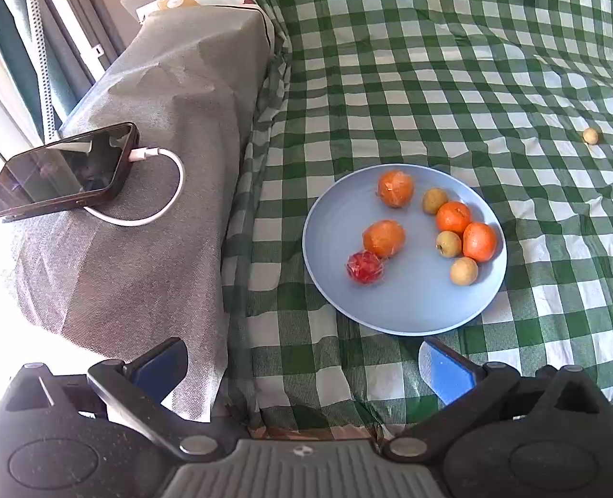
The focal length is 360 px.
**So how far away from us is the spot at column 200, row 284 in this picture?**
24.9 centimeters.

**Between the blue plate seen at column 340, row 233 and the phone seen at column 60, row 171, which is further from where the shot was taken?**
The blue plate.

**From where the camera sits, does the grey covered armrest seen at column 149, row 223 lie nearer than the spot at column 348, row 322? Reply YES or NO.**
YES.

**what is distance of the spot at column 416, row 91 to the camera**
49.1 centimeters.

**Which one is closer to the lens, the spot at column 366, row 24 or the spot at column 453, row 315, in this image?**
The spot at column 453, row 315.

**Distance of the grey covered armrest seen at column 149, row 223 relative to the spot at column 252, row 309?**
12.6 centimeters.

